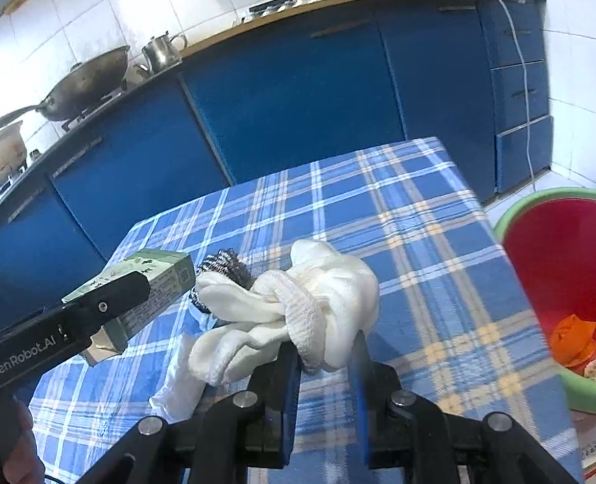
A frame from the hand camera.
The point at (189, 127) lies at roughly 62.1 cm from the camera.
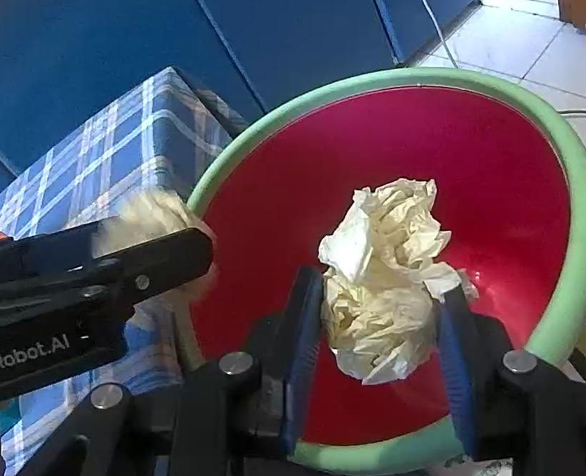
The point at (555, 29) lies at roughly 93.3 cm from the camera.
